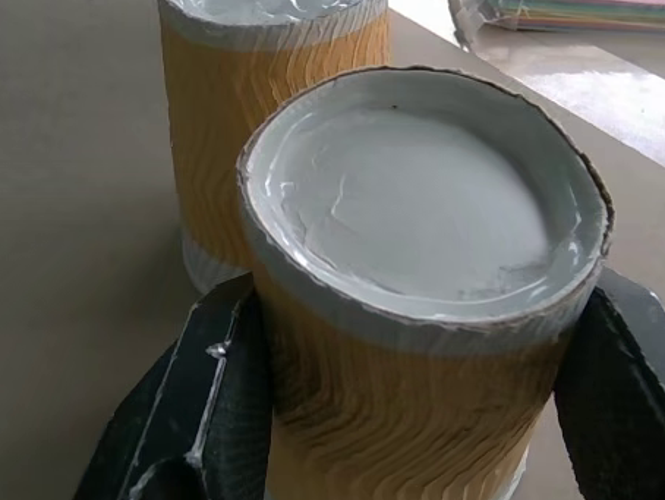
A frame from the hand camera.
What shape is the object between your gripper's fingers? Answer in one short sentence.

It is a cylinder with a round, recessed end.

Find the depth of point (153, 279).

171 mm

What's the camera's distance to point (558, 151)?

86 mm

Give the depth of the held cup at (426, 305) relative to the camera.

69 mm

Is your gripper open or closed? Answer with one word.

Open

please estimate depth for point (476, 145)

92 mm

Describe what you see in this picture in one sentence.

Two black gripper fingers are on either side of a wood-patterned cylinder with a whitish recessed end, with a similar cylinder behind it on a greyish surface and some colourful layered material in the top right corner.

